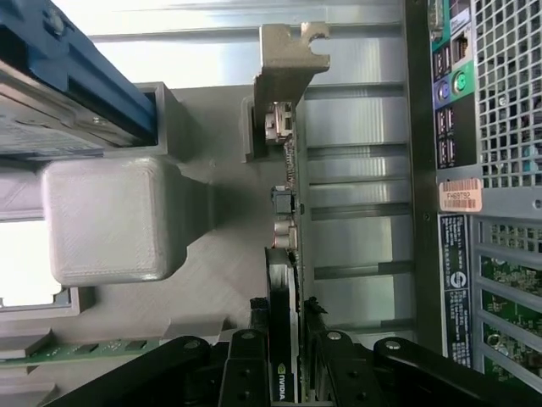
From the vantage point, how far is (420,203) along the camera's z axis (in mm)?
209

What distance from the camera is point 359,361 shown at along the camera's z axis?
0.09 meters

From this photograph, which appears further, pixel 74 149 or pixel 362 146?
pixel 362 146

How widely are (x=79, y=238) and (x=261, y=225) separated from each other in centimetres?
14.7

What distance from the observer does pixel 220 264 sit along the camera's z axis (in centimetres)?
21.8

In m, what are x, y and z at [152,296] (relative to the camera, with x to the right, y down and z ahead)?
(-0.077, 0.058, 0.216)

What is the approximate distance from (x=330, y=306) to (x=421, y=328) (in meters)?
0.06

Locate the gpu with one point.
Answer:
(283, 267)

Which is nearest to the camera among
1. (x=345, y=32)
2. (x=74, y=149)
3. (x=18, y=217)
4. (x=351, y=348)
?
(x=351, y=348)

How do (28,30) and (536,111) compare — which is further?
(536,111)

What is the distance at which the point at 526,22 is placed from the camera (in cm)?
13.6

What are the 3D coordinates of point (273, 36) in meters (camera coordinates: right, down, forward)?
(0.001, -0.049, 0.095)

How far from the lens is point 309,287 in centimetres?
22.5

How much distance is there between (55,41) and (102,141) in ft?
0.25

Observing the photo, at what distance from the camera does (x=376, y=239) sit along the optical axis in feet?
0.74

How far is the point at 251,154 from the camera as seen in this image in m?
0.19

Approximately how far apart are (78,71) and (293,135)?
0.08 metres

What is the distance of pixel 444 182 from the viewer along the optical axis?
0.20 metres
